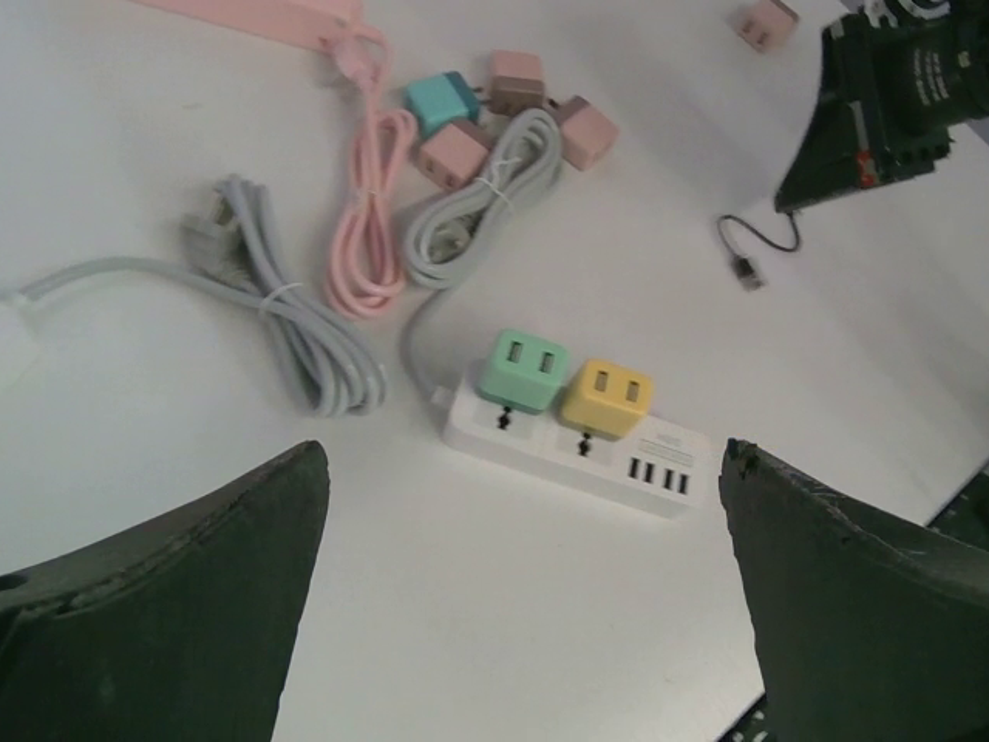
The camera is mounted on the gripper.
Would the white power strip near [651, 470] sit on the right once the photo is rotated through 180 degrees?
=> no
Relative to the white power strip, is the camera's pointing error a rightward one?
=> no
